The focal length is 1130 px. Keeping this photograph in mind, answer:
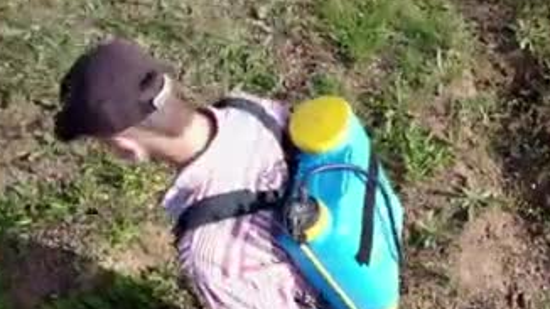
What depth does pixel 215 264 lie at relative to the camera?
3.06m

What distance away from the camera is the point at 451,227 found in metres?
4.61

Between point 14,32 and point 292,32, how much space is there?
1.26m

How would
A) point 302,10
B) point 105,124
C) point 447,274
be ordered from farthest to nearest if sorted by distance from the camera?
point 302,10
point 447,274
point 105,124

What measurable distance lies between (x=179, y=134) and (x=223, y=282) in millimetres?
440

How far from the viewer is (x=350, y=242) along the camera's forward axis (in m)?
3.14

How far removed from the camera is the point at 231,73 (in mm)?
5114

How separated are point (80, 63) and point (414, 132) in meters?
2.18

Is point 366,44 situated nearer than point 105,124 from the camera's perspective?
No

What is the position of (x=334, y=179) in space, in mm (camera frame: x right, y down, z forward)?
(165, 70, 3115)

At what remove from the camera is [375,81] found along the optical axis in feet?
16.6

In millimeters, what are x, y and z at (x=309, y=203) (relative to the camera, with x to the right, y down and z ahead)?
(93, 131, 3043)

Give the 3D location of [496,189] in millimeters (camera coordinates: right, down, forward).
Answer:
(934, 148, 4721)

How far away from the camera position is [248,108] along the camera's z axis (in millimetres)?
3204

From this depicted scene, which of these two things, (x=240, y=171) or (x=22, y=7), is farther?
(x=22, y=7)

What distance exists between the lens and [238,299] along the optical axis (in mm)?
3101

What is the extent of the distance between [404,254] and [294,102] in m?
0.95

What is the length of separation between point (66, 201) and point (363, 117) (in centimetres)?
131

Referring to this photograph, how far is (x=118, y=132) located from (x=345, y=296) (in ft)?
2.83

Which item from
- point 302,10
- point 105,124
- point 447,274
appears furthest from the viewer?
point 302,10

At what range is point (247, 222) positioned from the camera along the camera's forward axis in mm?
3096

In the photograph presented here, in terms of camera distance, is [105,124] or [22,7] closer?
[105,124]

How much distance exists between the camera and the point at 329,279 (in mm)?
3208
